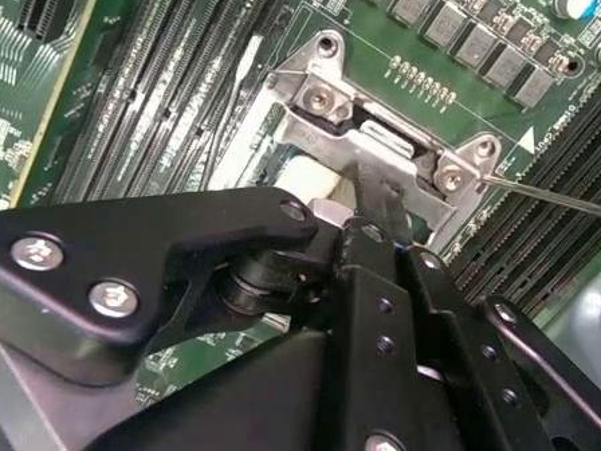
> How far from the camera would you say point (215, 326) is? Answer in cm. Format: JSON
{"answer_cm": 10.6}
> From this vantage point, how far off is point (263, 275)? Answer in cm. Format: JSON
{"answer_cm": 11.0}
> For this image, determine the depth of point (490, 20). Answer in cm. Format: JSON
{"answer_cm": 14.2}
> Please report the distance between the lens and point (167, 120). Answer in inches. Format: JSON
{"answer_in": 6.2}
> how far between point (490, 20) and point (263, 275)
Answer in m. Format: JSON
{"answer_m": 0.095}
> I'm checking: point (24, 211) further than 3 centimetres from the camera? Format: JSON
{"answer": true}
